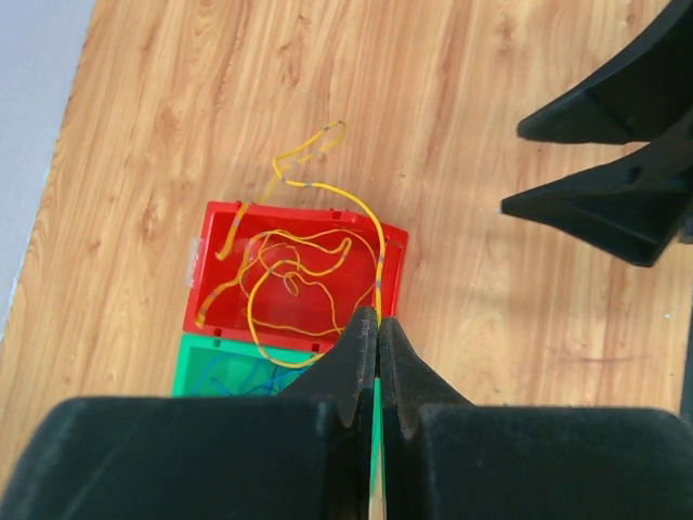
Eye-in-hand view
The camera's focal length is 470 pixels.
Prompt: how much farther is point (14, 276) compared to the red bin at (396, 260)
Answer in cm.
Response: 13.6 cm

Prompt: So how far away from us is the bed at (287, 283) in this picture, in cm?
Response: I don't see any bed in this image.

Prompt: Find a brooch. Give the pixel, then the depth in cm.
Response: There isn't a brooch in this view.

